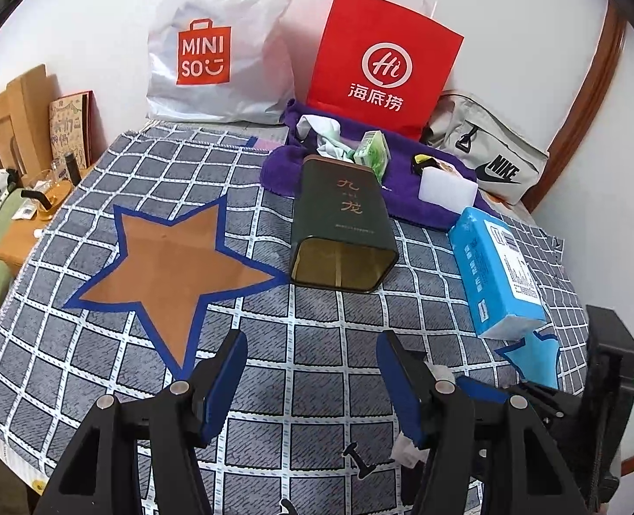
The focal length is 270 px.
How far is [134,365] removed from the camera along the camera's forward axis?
0.147m

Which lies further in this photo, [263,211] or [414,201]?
[414,201]

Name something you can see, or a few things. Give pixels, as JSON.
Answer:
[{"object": "white wall", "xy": [98, 29]}]

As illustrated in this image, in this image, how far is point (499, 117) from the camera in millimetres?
404

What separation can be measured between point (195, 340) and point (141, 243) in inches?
4.37

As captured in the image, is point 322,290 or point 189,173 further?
point 189,173

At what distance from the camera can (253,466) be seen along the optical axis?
0.130 metres

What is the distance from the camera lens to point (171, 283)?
195mm

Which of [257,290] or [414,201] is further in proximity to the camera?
[414,201]

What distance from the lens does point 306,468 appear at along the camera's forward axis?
0.446 ft

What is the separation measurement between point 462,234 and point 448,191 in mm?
68

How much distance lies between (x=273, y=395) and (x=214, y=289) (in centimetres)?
9.5

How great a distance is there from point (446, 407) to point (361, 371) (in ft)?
0.448

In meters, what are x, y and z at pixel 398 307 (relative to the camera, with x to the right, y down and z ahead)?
(0.077, 0.046, 0.240)

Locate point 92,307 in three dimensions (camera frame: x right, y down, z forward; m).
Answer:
(-0.180, 0.038, 0.156)

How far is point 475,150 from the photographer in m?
0.441

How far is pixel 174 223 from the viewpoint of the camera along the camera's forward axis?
23.2 centimetres

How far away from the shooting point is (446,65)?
334mm
